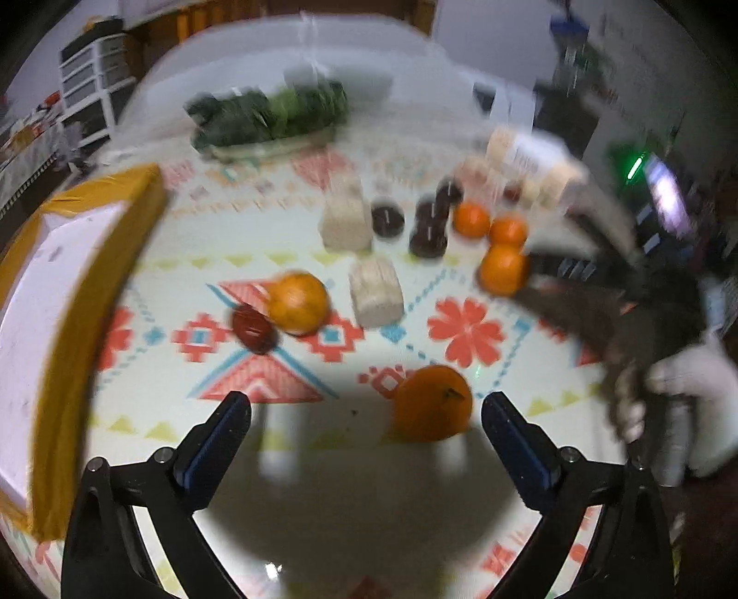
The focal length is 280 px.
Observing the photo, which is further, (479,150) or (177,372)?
(479,150)

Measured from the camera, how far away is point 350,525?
104 mm

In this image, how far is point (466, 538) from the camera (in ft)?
0.334

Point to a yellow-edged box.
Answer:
[83, 300]

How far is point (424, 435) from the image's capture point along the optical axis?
115 millimetres

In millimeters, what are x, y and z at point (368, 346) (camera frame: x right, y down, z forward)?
(1, 19, 160)

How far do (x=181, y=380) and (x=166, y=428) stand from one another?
1.16 inches

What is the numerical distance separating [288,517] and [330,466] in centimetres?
3.4

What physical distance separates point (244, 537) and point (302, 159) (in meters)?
0.338

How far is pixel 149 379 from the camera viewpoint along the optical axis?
0.414 feet

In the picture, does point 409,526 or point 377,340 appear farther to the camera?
point 377,340

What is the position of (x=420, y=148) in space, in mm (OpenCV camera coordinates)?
(74, -229, 343)

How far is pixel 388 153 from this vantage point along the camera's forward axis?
31.6 centimetres

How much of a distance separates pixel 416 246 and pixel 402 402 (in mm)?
115

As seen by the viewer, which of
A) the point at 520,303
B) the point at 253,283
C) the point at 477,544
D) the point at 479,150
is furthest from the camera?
the point at 479,150

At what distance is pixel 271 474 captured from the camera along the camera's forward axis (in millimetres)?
113

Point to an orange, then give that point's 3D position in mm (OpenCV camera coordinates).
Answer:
(434,403), at (28, 39, 113)

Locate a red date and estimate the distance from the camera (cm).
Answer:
(254,330), 13.7 cm

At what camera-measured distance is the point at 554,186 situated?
28.6 cm

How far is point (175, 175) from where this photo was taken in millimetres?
251
